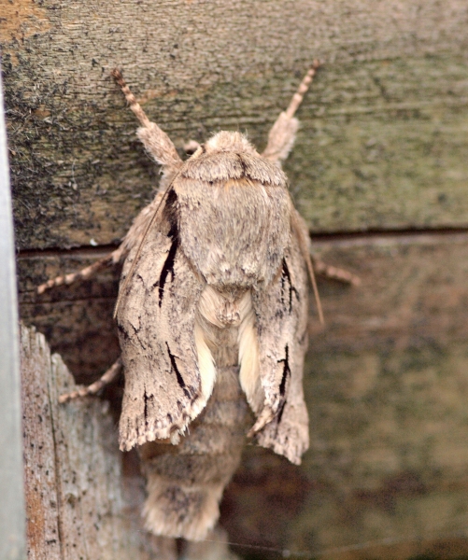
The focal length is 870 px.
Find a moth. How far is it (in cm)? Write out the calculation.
Pixel: (210, 319)
Endpoints: (191, 539), (229, 133)
Span in pixels = √((229 - 191)² + (539 - 133)²) = 408 px
Actual span ≈ 3.8 cm
Depth = focal length × actual span / span in pixels = 870 × 3.8 / 408 = 8.1 cm
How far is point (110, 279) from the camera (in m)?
0.090
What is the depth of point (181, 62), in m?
0.087
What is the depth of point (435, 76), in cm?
9.5
